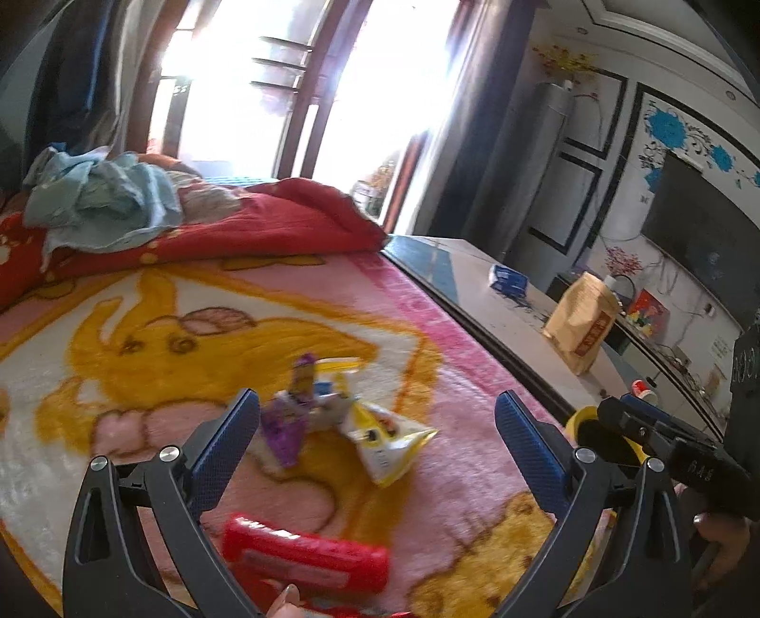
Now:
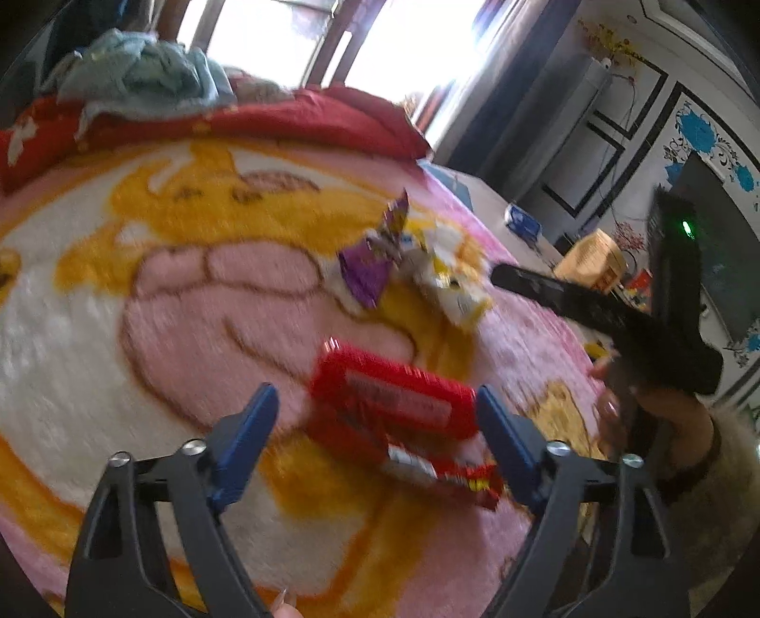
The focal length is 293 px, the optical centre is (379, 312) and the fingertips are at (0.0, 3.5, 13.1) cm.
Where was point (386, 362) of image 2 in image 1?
[279, 540]
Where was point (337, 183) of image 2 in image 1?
[275, 310]
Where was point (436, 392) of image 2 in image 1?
[331, 564]
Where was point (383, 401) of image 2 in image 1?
[280, 571]
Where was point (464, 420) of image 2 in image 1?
[368, 581]
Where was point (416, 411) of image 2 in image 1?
[313, 578]
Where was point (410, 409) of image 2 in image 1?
[307, 577]
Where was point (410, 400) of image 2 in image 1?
[305, 571]
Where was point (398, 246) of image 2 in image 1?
[311, 402]
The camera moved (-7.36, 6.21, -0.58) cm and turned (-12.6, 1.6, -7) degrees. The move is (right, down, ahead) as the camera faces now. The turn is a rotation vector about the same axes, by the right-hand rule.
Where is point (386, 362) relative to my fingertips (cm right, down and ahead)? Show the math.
In image 1: (279, 540)
Lens distortion: too large to triangulate
Estimated depth ~ 14.2 cm
Right of the camera = (x - centre x) * depth / focal length = (386 - 379) * 14.2 / 293 = 0.3 cm
Down from the camera = (y - centre y) * depth / focal length = (362 - 312) * 14.2 / 293 = 2.4 cm
Offset = (right, down, depth) - fingertips = (0.3, 2.4, 14.2) - (0.0, 3.5, 13.1) = (0.3, -1.1, 1.1) cm
Between the fingers? maybe
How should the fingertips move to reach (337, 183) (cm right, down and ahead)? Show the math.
In image 1: (275, 310)
Lens distortion: small
Corrected for the turn = (275, 310) rotated by (12.6, -1.6, 7) degrees = (267, 230)
Disparity in x = 267 - 337 = -70 px
Pixels from centre = 267 - 379 = -112 px
Depth = (focal length * move right - pixels from centre * move ahead) / disparity = (293 * (-7.36) - (-112) * (-0.58)) / (-70) = (-2156.48 - 64.96) / (-70) = -2221.44 / (-70) = 31.7 cm
Right of the camera ~ -4.9 cm
Down from the camera ~ -15.1 cm
Offset = (right, down, depth) - fingertips = (-4.9, -15.1, 31.7) - (0.0, 3.5, 13.1) = (-4.9, -18.6, 18.6) cm
Between the fingers? no
